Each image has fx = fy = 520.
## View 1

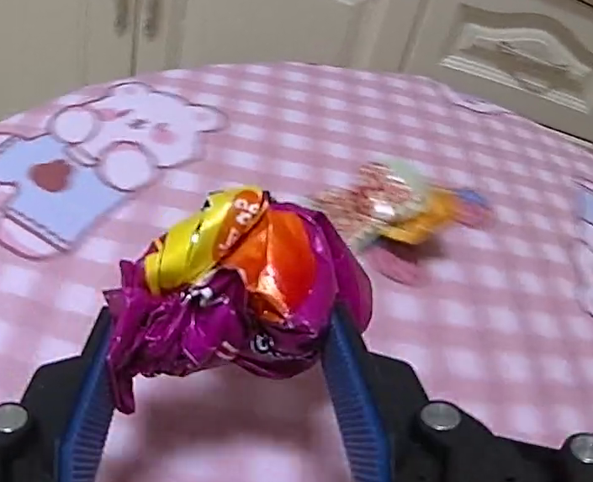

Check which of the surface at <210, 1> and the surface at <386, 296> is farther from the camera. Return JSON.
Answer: {"estimate": "surface at <210, 1>"}
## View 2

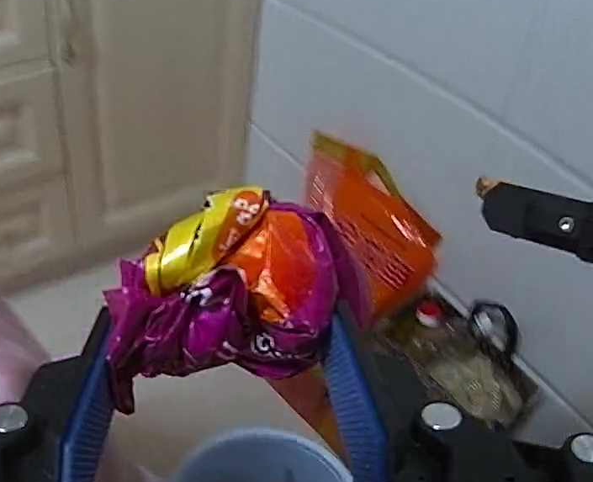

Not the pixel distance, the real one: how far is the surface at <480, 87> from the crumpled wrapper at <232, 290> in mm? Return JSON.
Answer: {"estimate_mm": 637}
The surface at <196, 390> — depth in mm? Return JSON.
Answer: {"estimate_mm": 968}
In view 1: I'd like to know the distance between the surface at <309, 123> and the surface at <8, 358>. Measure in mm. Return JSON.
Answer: {"estimate_mm": 198}
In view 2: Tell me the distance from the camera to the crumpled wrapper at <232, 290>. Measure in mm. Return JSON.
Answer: {"estimate_mm": 104}
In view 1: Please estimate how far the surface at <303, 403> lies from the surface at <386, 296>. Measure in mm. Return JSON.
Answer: {"estimate_mm": 61}
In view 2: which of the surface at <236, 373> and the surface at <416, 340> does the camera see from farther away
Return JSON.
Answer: {"estimate": "surface at <236, 373>"}
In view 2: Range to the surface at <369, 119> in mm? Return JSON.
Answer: {"estimate_mm": 831}
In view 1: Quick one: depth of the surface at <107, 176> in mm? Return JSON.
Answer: {"estimate_mm": 214}
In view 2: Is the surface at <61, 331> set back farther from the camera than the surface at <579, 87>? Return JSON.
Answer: {"estimate": true}
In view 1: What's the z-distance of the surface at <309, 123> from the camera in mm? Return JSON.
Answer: {"estimate_mm": 281}
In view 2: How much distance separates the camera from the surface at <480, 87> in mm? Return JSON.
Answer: {"estimate_mm": 645}
